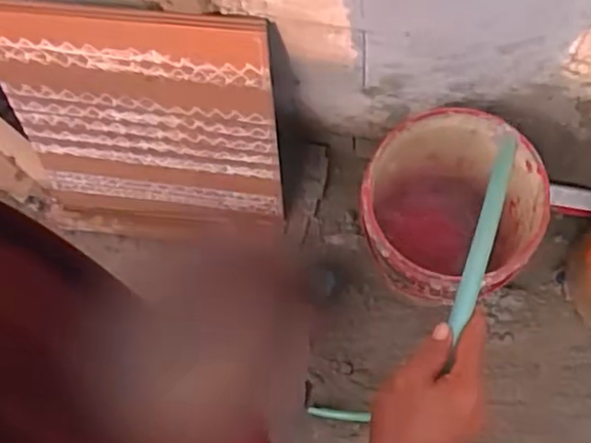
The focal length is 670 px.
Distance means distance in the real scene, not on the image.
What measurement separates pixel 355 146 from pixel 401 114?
222mm

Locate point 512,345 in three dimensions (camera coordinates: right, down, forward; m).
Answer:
(0.477, 0.271, 1.440)

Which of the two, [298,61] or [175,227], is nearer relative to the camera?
[298,61]

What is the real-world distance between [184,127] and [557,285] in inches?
34.07

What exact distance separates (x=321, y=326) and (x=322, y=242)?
201 millimetres

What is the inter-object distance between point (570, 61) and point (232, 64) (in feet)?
1.820

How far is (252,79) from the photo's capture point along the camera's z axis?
119.3 cm

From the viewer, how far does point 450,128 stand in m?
1.260

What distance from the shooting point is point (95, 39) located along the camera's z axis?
3.832 feet

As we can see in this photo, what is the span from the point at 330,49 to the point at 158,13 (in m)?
0.288

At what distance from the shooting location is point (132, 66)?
1.207m

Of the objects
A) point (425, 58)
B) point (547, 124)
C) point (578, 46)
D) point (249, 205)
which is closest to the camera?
point (578, 46)

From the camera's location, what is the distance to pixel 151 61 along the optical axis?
1.191 meters

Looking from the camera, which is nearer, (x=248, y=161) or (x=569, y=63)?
(x=569, y=63)

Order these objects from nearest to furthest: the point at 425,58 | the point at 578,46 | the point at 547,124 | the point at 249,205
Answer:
the point at 578,46
the point at 425,58
the point at 547,124
the point at 249,205

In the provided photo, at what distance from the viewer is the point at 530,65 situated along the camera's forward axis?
109.7cm

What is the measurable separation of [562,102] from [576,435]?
2.296ft

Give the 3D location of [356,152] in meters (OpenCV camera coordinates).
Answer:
(0.142, -0.160, 1.571)

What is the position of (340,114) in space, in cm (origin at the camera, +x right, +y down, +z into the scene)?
(9.3, -22.1, 140.5)

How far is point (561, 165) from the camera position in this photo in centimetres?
140.2

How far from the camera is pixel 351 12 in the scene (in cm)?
106.5

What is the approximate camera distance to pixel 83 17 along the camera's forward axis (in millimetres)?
1140
